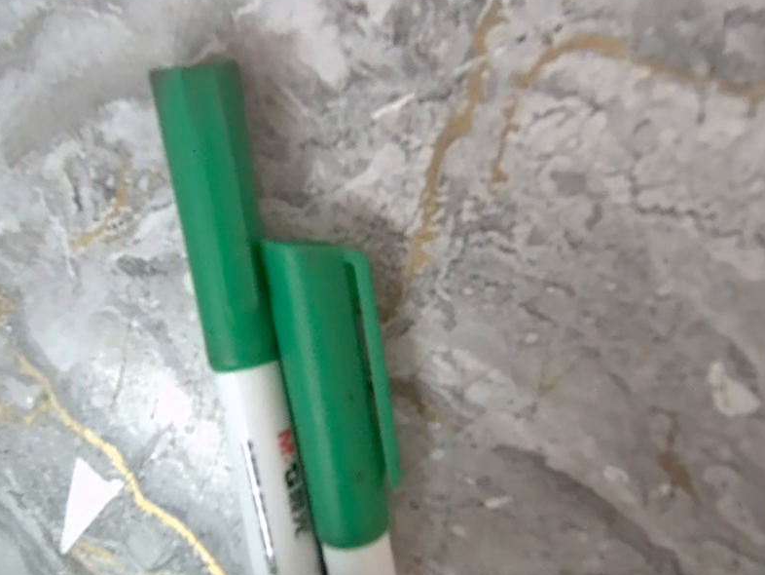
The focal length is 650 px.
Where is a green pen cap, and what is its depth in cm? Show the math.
Pixel: (320, 282)
Endpoints: (313, 245), (363, 545)
Size in the image = sqrt((363 - 313)**2 + (545 - 245)**2) = 304 px
Actual size ~ 3.9 cm
Distance from the camera = focal length * actual size / size in the image = 650 * 3.9 / 304 = 8.3 cm
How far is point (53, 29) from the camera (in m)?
0.104
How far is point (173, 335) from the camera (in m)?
0.106
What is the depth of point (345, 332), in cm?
8.7
